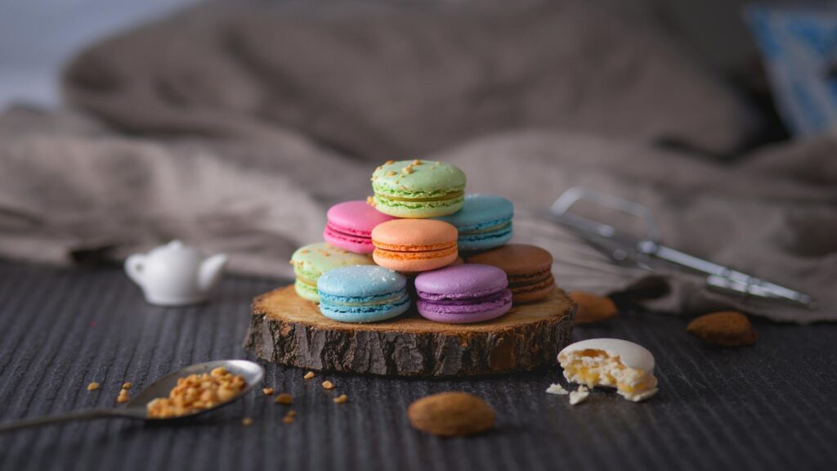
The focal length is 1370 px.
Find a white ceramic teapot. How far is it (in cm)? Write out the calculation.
Position in the image: (175, 274)
Edge pixels: (126, 272), (220, 274)
Apparent span = √((220 − 126)² + (274 − 272)²) = 94 px
Real span ≈ 5.3 cm
Depth = focal length × real span / apparent span = 1370 × 5.3 / 94 = 77.2 cm
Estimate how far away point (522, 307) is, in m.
0.668
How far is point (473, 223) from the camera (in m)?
0.664
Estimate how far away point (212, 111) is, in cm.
100.9
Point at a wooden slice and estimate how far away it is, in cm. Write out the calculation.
Position in the image: (408, 338)
Edge pixels: (247, 336), (568, 341)
Apparent span = √((568 − 247)² + (341 − 336)²) = 321 px
Real span ≈ 14.9 cm
Depth = focal length × real span / apparent span = 1370 × 14.9 / 321 = 63.6 cm
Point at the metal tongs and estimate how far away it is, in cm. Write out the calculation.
Position in the image: (657, 249)
Edge pixels: (554, 204), (812, 307)
Apparent span = √((812 − 554)² + (307 − 204)²) = 278 px
Real span ≈ 16.2 cm
Depth = focal length × real span / apparent span = 1370 × 16.2 / 278 = 79.8 cm
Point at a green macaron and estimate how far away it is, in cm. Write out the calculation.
Position in the image: (418, 189)
Edge pixels: (372, 188), (464, 190)
Apparent span = √((464 − 372)² + (190 − 188)²) = 92 px
Real span ≈ 4.4 cm
Depth = focal length × real span / apparent span = 1370 × 4.4 / 92 = 65.5 cm
